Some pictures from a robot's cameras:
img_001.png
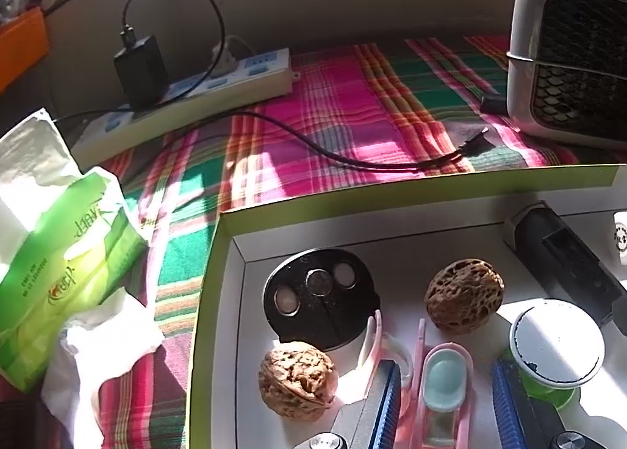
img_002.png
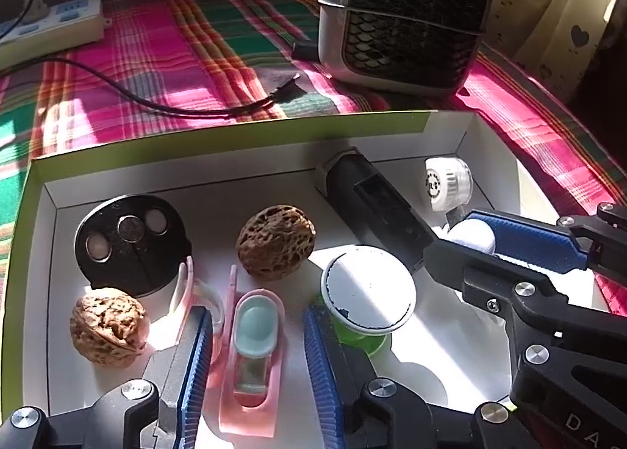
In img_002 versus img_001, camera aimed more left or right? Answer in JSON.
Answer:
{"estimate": "right"}
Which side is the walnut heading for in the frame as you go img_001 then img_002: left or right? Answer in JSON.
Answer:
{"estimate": "left"}
